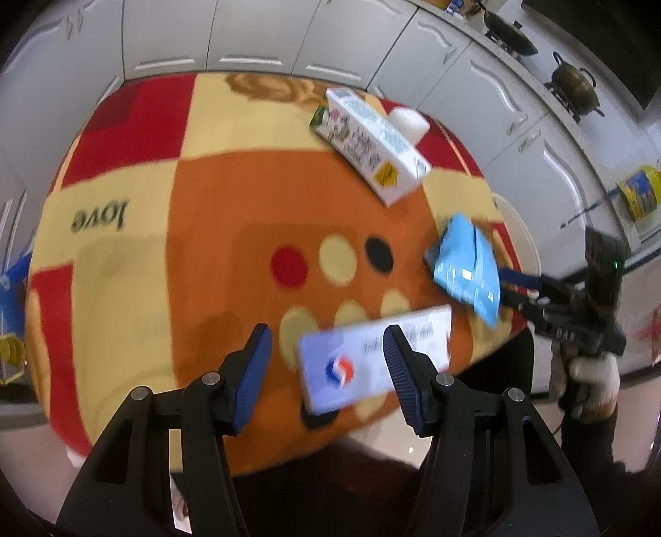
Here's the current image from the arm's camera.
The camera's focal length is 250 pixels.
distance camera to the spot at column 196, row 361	13.7cm.
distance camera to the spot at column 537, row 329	16.3cm.
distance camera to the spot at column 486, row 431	6.3cm.
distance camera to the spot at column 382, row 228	22.6cm.
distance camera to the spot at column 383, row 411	16.9cm.
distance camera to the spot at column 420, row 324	17.5cm.
